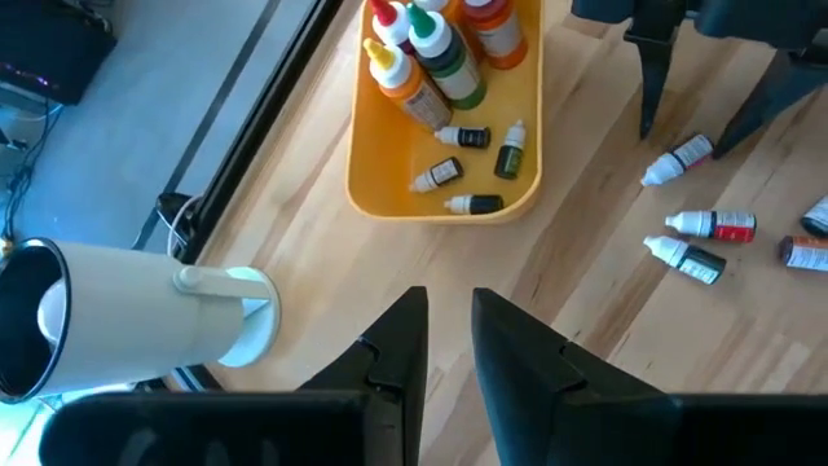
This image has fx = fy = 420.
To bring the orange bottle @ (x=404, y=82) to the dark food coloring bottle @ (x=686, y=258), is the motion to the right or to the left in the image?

Right.

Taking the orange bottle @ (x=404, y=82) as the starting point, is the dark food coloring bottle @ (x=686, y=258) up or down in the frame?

Down.

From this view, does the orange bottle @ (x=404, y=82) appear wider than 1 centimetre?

Yes.

